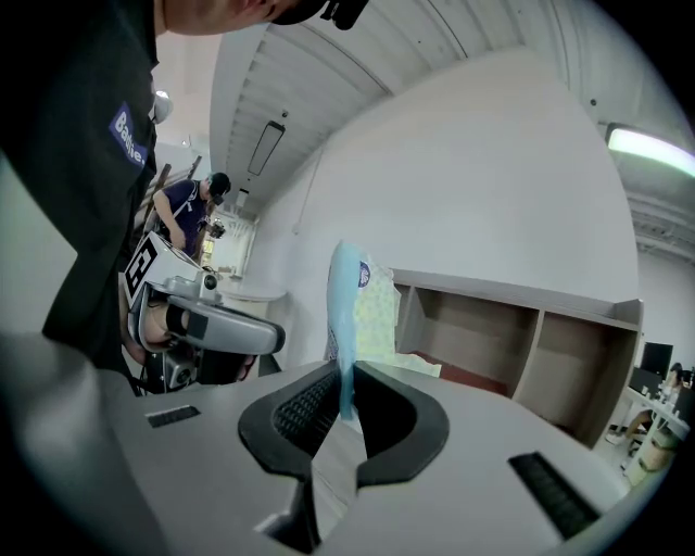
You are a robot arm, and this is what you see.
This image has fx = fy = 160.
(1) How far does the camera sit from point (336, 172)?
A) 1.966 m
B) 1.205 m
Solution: B
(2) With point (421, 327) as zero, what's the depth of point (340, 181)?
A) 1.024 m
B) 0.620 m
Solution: B
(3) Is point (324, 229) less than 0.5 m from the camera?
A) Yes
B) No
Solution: B
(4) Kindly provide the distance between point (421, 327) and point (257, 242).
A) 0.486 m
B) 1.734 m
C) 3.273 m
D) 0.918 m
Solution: C
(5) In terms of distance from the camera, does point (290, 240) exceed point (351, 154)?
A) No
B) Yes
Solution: B
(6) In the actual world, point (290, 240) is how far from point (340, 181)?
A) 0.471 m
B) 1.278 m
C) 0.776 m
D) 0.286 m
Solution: C
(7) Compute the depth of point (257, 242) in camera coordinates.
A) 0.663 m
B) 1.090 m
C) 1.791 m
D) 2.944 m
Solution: D
